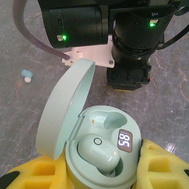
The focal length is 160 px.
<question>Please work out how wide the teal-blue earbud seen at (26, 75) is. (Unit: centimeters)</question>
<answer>about 2.0 centimeters</answer>
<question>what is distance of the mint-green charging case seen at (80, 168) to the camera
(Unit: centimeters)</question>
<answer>about 6.7 centimeters</answer>
